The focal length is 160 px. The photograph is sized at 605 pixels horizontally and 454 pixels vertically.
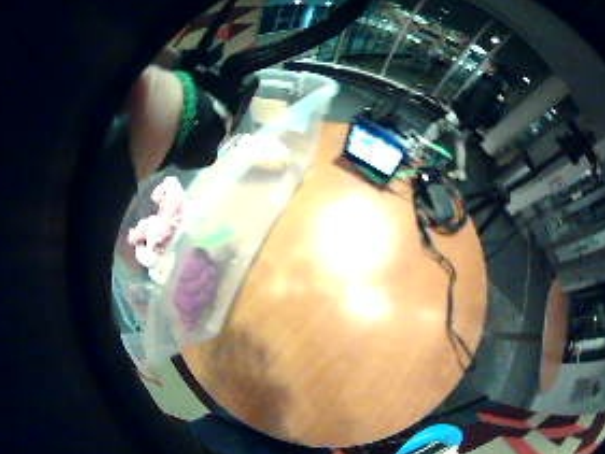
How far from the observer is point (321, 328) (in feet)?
0.752

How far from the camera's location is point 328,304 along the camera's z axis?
0.245 metres

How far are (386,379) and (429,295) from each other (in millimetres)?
188

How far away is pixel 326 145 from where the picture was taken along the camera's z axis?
1.405 feet

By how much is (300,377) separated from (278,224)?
262 millimetres

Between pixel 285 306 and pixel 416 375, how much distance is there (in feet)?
0.930

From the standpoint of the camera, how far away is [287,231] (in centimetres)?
30.1

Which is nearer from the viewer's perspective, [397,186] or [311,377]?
[311,377]

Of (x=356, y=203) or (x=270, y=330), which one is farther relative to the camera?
(x=356, y=203)

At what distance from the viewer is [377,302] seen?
0.803 ft

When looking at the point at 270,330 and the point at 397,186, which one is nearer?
the point at 270,330

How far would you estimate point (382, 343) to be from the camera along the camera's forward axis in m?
0.212

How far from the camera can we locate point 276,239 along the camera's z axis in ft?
0.960

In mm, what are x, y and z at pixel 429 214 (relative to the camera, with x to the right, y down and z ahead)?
(289, -36, 303)

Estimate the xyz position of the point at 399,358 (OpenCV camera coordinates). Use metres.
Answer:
(0.157, 0.235, 0.195)

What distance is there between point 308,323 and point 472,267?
43.0 centimetres

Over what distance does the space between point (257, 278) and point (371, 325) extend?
8.16 inches

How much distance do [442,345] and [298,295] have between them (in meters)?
0.314

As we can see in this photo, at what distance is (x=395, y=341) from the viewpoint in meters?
0.211

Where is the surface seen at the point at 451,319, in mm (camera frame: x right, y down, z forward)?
(292, 191, 206)

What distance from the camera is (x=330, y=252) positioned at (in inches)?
11.23
